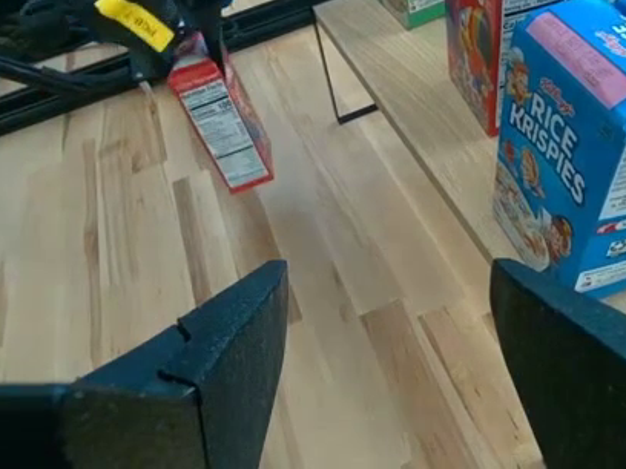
**If the hand sits mid-frame, which side of it, left or right, has less room to spare because of the blue cereal box at pixel (617, 114)?**
Right

**To set a cup down as far from the blue cereal box at pixel (617, 114) as possible, which side of the image should it go on, right or left?**
Left

